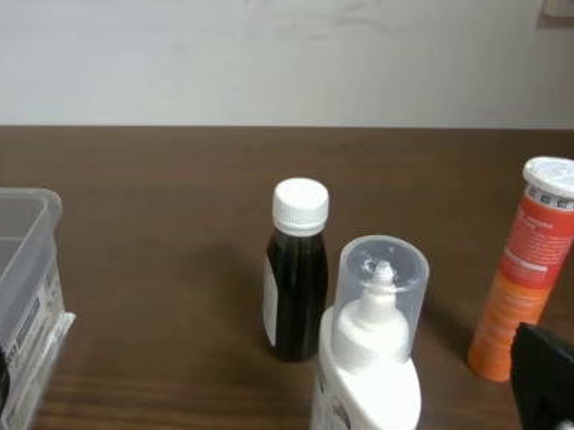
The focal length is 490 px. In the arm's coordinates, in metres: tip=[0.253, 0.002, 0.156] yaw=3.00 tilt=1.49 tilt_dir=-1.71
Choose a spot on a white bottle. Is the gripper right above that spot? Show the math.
White bottle: pixel (367, 400)
Spot straight below the gripper: below the image
Gap right in the image ≈ 0.045 m
Gap up in the image ≈ 0.045 m
Image right, in the arm's axes = (cos(yaw), sin(yaw)) = (cos(3.00), sin(3.00)) = (-0.990, 0.141)
Image up, in the arm's axes = (-sin(yaw), cos(yaw)) = (-0.141, -0.990)
Move = gap right · image right + gap up · image up = 0.045 · (-0.990, 0.141) + 0.045 · (-0.141, -0.990) = (-0.051, -0.038) m
New position = tip + move = (0.253, 0.002) + (-0.051, -0.038) = (0.202, -0.036) m
Length of the move = √((-0.051)² + (-0.038)²) = 0.064 m
Lined up (within 0.02 m)? 0.064 ≥ 0.02, so no
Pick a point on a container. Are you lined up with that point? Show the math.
Container: pixel (567, 183)
Spot straight below the gripper: below the image
Gap right in the image ≈ 0.153 m
Gap up in the image ≈ 0.132 m
Image right, in the arm's axes = (cos(yaw), sin(yaw)) = (cos(3.00), sin(3.00)) = (-0.990, 0.141)
Image up, in the arm's axes = (-sin(yaw), cos(yaw)) = (-0.141, -0.990)
Move = gap right · image right + gap up · image up = 0.153 · (-0.990, 0.141) + 0.132 · (-0.141, -0.990) = (-0.170, -0.109) m
New position = tip + move = (0.253, 0.002) + (-0.170, -0.109) = (0.083, -0.107) m
Length of the move = √((-0.170)² + (-0.109)²) = 0.202 m
Lined up (within 0.02 m)? 0.202 ≥ 0.02, so no
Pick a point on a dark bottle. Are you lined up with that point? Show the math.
Dark bottle: pixel (297, 271)
Spot straight below the gripper: below the image
Gap right in the image ≈ 0.032 m
Gap up in the image ≈ 0.147 m
Image right, in the arm's axes = (cos(yaw), sin(yaw)) = (cos(3.00), sin(3.00)) = (-0.990, 0.141)
Image up, in the arm's axes = (-sin(yaw), cos(yaw)) = (-0.141, -0.990)
Move = gap right · image right + gap up · image up = 0.032 · (-0.990, 0.141) + 0.147 · (-0.141, -0.990) = (-0.052, -0.141) m
New position = tip + move = (0.253, 0.002) + (-0.052, -0.141) = (0.201, -0.139) m
Length of the move = √((-0.052)² + (-0.141)²) = 0.150 m
Lined up (within 0.02 m)? 0.150 ≥ 0.02, so no
